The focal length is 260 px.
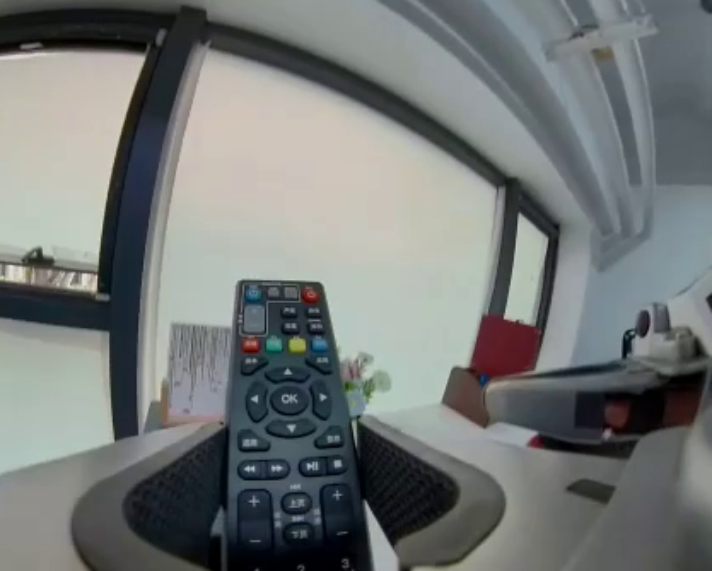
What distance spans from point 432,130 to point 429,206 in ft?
1.044

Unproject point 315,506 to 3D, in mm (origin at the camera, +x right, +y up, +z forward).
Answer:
(-10, -76, 71)

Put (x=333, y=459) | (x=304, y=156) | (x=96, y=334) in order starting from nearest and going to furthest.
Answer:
(x=333, y=459) → (x=96, y=334) → (x=304, y=156)

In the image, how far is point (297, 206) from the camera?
77.3 centimetres

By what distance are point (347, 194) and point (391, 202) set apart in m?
0.201

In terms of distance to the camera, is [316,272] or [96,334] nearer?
[96,334]

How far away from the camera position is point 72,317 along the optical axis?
0.390m

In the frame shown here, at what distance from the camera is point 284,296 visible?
0.110 meters

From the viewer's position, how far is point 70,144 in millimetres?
389

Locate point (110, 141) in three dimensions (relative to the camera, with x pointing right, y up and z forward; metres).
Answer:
(-0.641, 0.422, 0.451)

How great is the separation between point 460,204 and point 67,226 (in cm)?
152.7

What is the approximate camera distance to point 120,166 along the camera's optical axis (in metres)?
0.420

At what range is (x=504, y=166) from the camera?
51.35 inches

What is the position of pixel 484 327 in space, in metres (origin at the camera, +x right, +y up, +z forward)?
(0.390, -0.121, 0.776)

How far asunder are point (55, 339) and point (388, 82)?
1.363 metres

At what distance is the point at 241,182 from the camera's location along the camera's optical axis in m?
0.664

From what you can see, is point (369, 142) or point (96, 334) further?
point (369, 142)

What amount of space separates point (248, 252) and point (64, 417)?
2.601 feet

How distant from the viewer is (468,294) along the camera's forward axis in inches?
53.30

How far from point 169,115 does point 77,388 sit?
2.661ft

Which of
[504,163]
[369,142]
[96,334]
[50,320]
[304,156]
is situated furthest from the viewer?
[504,163]

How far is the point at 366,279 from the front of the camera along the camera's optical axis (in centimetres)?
95.4

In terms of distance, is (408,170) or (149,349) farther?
(408,170)
